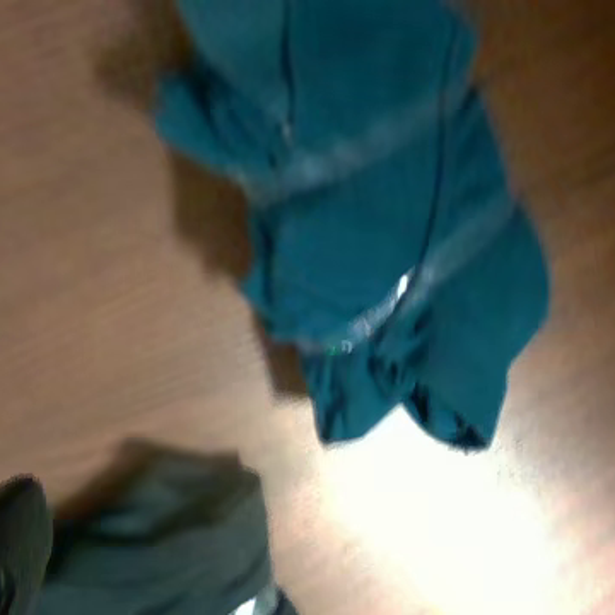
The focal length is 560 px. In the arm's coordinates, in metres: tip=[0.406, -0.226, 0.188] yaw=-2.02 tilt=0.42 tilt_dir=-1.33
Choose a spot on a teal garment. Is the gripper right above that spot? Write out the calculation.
Teal garment: pixel (322, 105)
Spot straight below the gripper: (189, 316)
Offset right in the picture ≈ 0.048 m
Offset up in the picture ≈ 0.093 m
Picture right, in the arm's axes = (cos(yaw), sin(yaw)) = (cos(-2.02), sin(-2.02)) = (-0.434, -0.901)
Picture up, in the arm's axes = (-sin(yaw), cos(yaw)) = (0.901, -0.434)
Move = offset right × picture right + offset up × picture up = 0.048 × (-0.434, -0.901) + 0.093 × (0.901, -0.434) = (0.063, -0.084) m
Goal = tip + move = (0.406, -0.226) + (0.063, -0.084) = (0.469, -0.310) m
Distance to move = √(0.063² + (-0.084)²) = 0.105 m
Lined up (within 0.02 m)? 0.105 ≥ 0.02, so no
